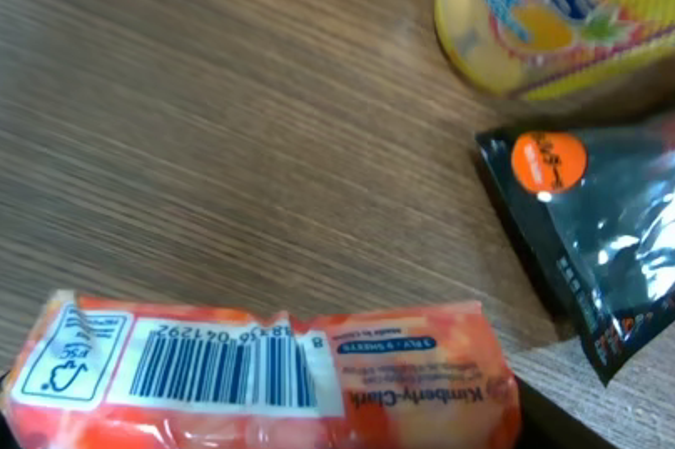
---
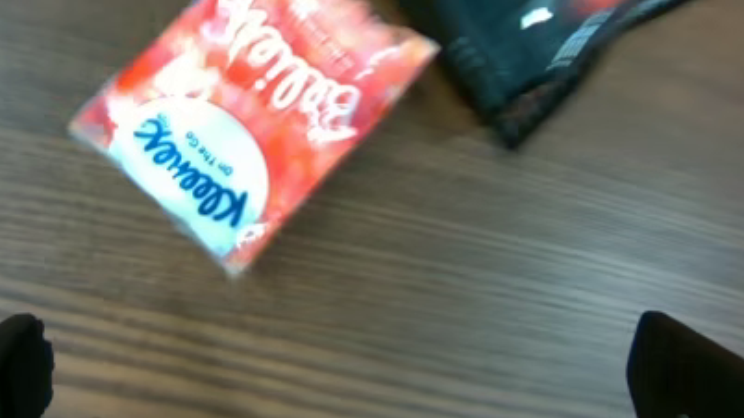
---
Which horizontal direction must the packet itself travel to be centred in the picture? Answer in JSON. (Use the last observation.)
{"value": "right"}
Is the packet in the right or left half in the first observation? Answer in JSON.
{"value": "left"}
